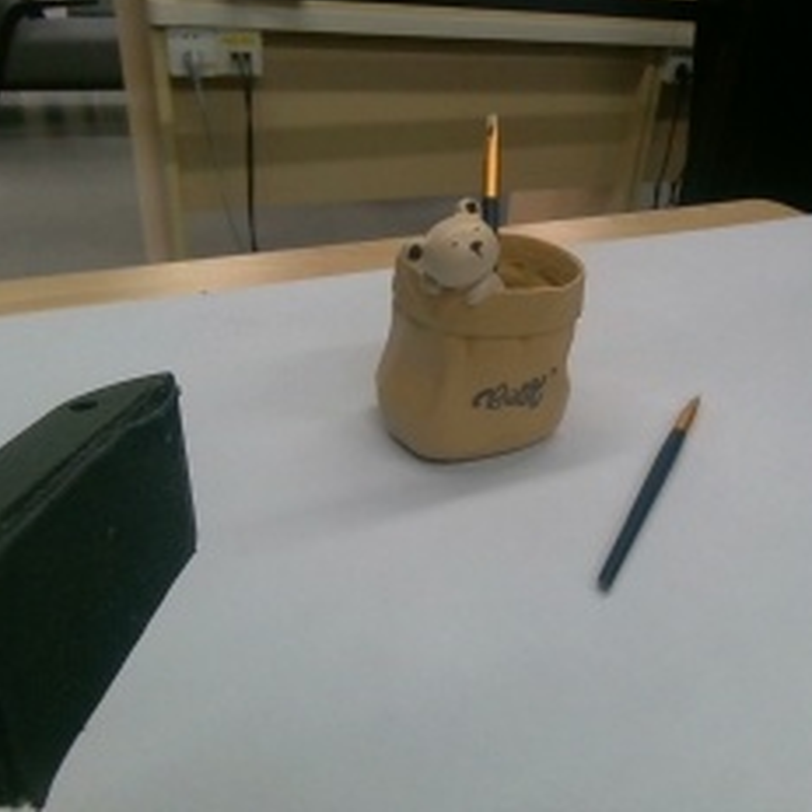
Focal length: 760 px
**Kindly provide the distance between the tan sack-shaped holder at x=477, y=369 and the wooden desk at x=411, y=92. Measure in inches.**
About 59.3 inches

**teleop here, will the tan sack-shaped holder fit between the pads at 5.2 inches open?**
Yes

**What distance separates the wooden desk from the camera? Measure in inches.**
About 64.9 inches

